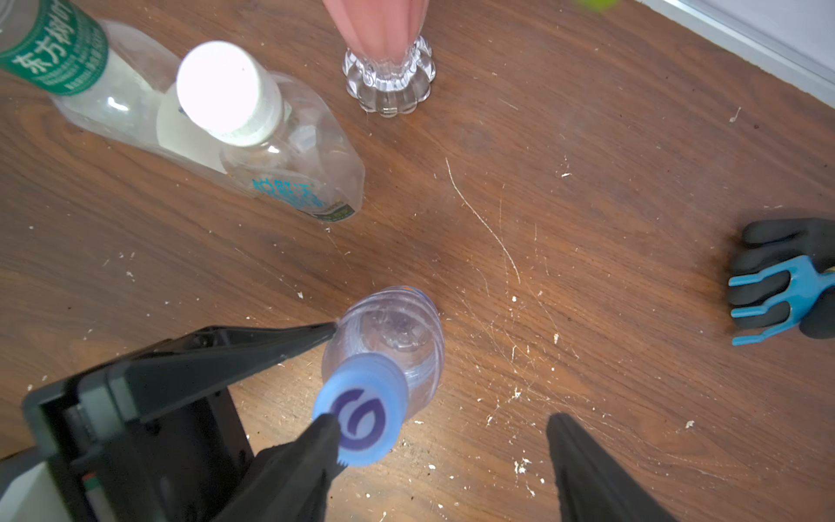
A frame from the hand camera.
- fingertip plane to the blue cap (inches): 0.5
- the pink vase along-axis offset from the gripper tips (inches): 9.3
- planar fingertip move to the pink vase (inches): 1.6 to the left; 4.6 up
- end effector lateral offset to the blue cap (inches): 1.0 to the left
